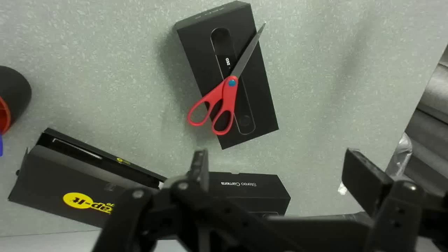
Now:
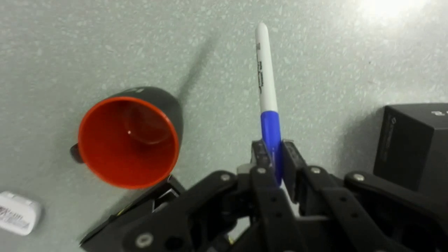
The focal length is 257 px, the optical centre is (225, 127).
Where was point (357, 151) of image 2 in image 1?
[175, 64]
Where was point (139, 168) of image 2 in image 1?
out of view
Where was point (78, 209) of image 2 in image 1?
out of view
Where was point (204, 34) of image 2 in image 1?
[5, 12]
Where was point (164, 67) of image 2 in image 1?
out of view
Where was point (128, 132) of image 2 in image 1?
out of view
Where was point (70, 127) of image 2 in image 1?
out of view
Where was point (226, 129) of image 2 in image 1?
[68, 80]
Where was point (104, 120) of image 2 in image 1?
out of view
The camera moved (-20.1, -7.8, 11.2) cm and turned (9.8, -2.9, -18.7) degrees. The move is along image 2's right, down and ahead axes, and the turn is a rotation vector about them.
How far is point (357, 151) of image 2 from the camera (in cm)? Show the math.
In image 1: (175, 64)
Lens distortion: small
Without the rotation = (175, 64) rotated by (-9.8, 2.9, 18.7) degrees = (204, 99)
Shift in x = 204 - 357 = -153 px
Pixels from centre = 204 - 225 = -21 px
Depth = (focal length * move right - pixels from centre * move ahead) / shift = (257 * (-20.1) - (-21) * 11.2) / (-153) = (-5165.7 - (-235.2)) / (-153) = -4930.5 / (-153) = 32.2 cm
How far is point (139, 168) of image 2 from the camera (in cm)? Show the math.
In image 1: out of view, so can't triangulate
Depth by eye ~ 26.7 cm
